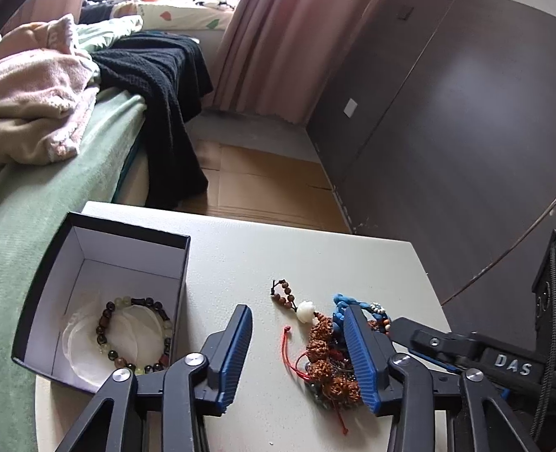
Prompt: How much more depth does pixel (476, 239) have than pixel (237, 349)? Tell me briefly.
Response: With pixel (237, 349) set to zero depth, pixel (476, 239) sits at 42.9 centimeters.

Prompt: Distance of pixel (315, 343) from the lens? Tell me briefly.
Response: The estimated depth of pixel (315, 343) from the camera is 17.3 centimeters.

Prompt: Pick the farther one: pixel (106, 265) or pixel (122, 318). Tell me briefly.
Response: Between pixel (106, 265) and pixel (122, 318), the greater distance from the camera belongs to pixel (106, 265).

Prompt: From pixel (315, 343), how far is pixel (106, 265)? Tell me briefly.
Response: The distance from pixel (315, 343) to pixel (106, 265) is 18.3 centimeters.

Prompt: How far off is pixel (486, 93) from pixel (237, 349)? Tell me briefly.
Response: Measured in 3D, the distance from pixel (237, 349) to pixel (486, 93) is 84.5 centimeters.

